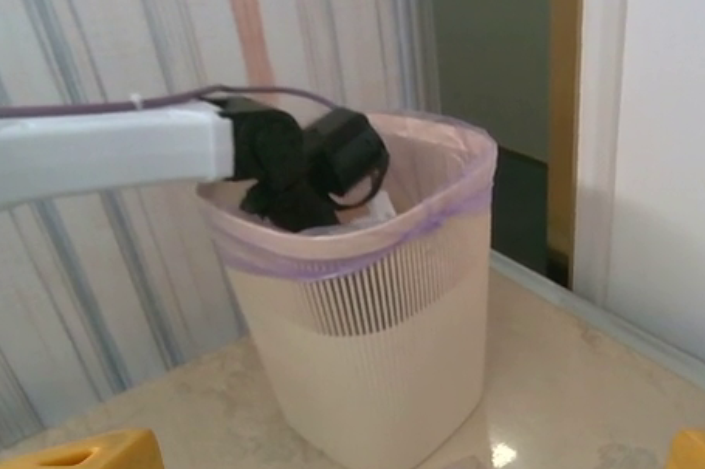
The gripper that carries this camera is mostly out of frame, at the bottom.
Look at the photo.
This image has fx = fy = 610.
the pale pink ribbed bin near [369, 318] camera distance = 0.519 m
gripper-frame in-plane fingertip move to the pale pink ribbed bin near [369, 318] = left 0.038 m, down 0.222 m
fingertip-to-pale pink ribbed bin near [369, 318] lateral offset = left 0.038 m
